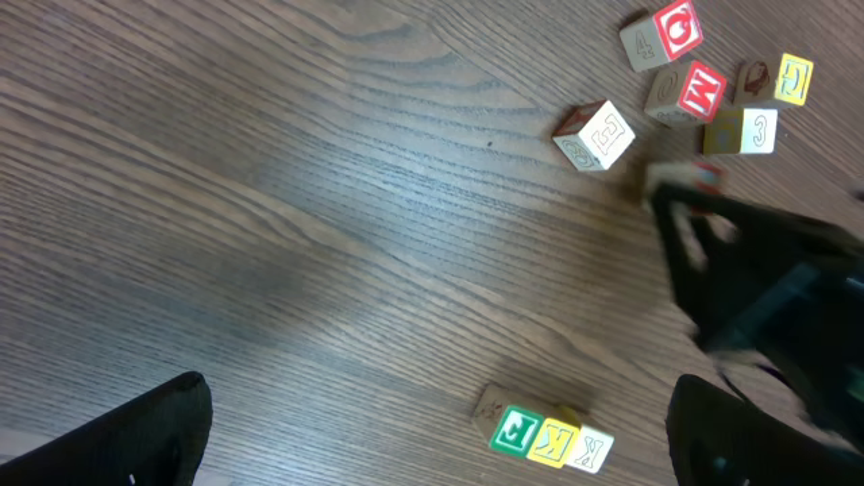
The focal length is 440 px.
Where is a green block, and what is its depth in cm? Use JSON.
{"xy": [520, 423], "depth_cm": 27.1}
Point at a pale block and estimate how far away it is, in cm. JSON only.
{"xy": [596, 135], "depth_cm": 25.8}
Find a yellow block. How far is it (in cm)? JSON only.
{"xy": [556, 438], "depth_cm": 28.1}
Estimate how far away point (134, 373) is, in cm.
23.2
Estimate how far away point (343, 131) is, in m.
0.246
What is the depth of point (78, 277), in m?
0.219
